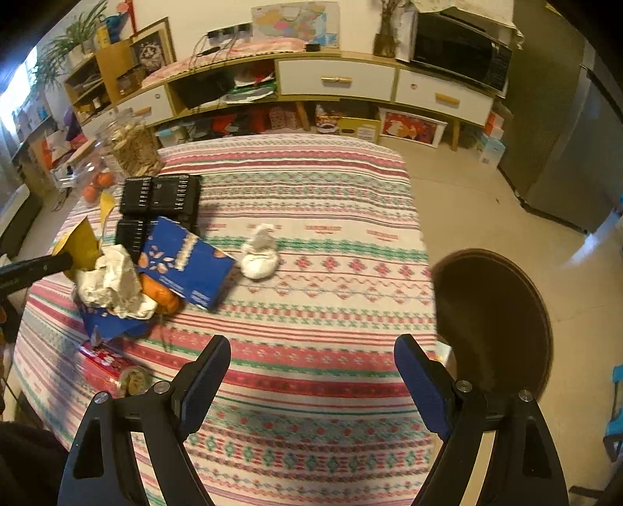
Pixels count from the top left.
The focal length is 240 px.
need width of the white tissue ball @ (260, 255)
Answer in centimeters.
Just about 3.8 cm.
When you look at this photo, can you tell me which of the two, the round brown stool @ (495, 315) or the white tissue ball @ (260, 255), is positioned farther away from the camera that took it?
That's the round brown stool.
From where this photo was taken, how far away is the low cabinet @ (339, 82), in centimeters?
Depth: 73.7 cm.
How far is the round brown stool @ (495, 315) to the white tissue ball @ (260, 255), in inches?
Best guess: 16.3 in.
